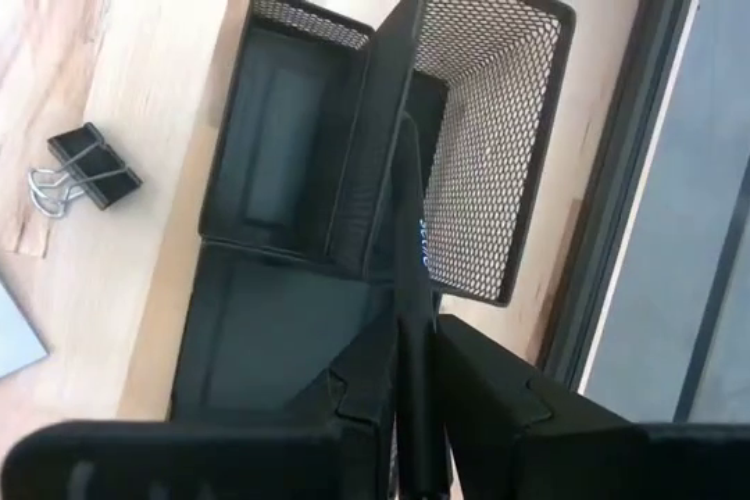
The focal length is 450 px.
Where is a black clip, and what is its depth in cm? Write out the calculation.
Position in the image: (92, 174)
Endpoints: (32, 202), (113, 151)
Span in pixels = sqrt((113 - 32)^2 + (202 - 151)^2) = 96 px
Actual span ≈ 4.2 cm
Distance = focal length * actual span / span in pixels = 450 * 4.2 / 96 = 19.7 cm
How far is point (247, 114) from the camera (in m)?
0.214
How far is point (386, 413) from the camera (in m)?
0.069
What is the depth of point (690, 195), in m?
1.483
